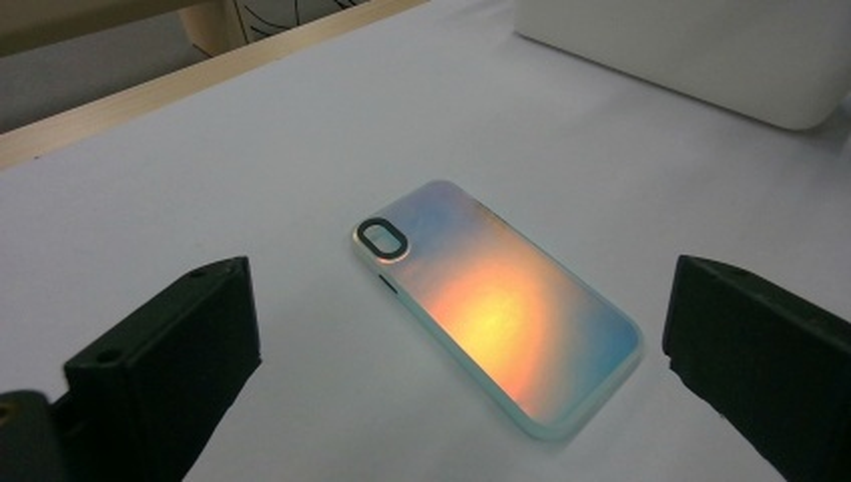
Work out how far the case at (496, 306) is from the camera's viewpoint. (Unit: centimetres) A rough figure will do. 22 cm from the camera.
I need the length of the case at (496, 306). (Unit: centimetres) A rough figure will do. Roughly 16 cm at its longest.
